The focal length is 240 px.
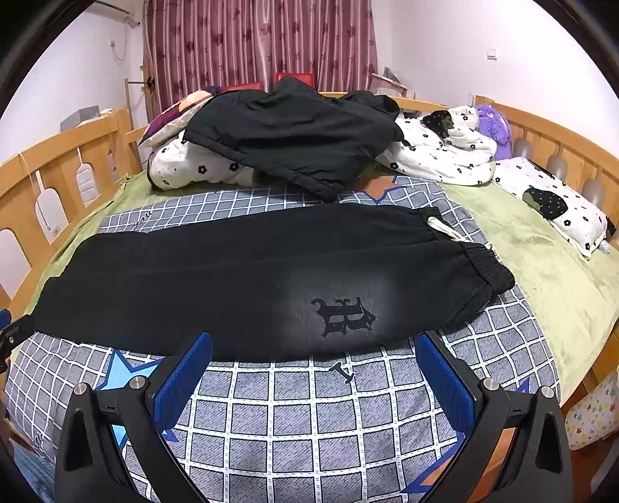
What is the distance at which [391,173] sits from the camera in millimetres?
697

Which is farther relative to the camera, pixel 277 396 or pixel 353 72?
pixel 353 72

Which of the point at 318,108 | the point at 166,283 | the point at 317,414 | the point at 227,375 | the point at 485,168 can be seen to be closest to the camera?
the point at 317,414

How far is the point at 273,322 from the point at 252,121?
491 mm

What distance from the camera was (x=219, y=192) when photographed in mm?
575

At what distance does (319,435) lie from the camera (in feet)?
0.594

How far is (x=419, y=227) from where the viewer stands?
41.8 cm

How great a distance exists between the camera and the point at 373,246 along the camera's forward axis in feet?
1.281

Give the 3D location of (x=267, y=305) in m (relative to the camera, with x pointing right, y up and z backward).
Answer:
(-0.056, -0.050, -0.283)

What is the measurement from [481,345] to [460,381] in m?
0.242

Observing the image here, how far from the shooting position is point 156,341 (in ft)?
0.819

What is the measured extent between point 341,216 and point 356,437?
0.372 meters

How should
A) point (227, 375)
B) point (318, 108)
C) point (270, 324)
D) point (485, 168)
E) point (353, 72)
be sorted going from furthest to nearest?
point (353, 72) > point (485, 168) > point (318, 108) > point (270, 324) > point (227, 375)

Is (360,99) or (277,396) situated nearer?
(277,396)

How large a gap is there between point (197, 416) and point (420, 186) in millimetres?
647

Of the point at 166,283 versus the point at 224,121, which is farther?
the point at 224,121

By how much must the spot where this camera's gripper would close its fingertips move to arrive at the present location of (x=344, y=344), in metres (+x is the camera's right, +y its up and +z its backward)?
(0.032, -0.049, -0.116)

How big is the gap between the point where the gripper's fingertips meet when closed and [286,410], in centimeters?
13.3

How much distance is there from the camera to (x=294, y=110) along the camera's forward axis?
50.8 centimetres

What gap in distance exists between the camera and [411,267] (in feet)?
1.026

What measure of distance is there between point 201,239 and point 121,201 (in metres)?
0.630

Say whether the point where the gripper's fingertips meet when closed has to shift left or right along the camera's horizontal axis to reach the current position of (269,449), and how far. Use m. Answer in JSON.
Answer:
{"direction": "left", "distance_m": 0.042}

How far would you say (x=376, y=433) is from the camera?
180mm

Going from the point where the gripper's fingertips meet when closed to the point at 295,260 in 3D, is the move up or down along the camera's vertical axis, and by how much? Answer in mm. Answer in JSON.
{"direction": "up", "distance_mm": 41}

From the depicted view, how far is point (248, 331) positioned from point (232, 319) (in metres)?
0.028

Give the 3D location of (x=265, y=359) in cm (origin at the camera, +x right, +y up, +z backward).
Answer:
(-5.3, -10.5, -24.6)

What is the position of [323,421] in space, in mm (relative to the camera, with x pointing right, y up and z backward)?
(9, -150, -193)
